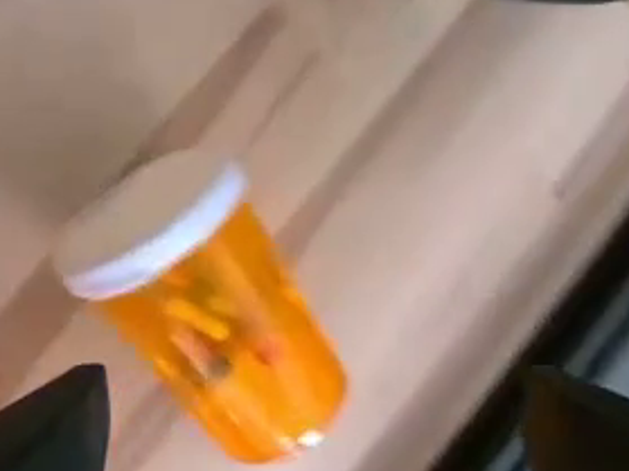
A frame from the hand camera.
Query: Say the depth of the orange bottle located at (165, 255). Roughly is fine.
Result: 14 centimeters
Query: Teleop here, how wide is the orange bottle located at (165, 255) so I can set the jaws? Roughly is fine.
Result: 4 centimeters
